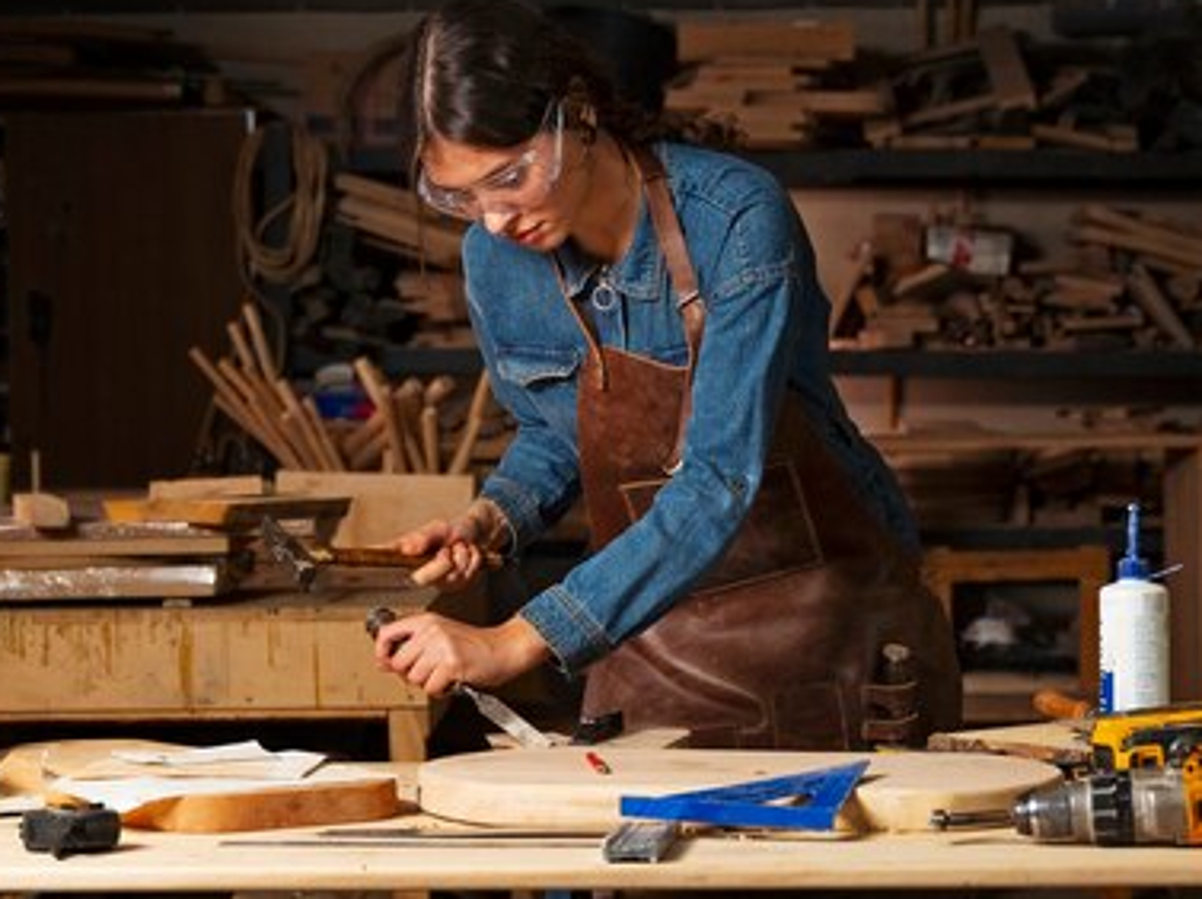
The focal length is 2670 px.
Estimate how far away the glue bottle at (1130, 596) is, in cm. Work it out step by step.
Opposite edges: (1135, 502), (1134, 711)
Physical size across the view ≈ 25.0 cm
Size in pixels = √((1135 - 1134)² + (711 - 502)²) = 209 px
Depth = focal length · physical size / size in pixels = 2670 · 25.0 / 209 = 319.4 cm
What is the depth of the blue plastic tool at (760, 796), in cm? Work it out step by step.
Opposite edges: (619, 815), (866, 776)
Physical size across the view ≈ 26.0 cm
Size in pixels = √((866 - 619)² + (815 - 776)²) = 250 px
Depth = focal length · physical size / size in pixels = 2670 · 26.0 / 250 = 277.7 cm
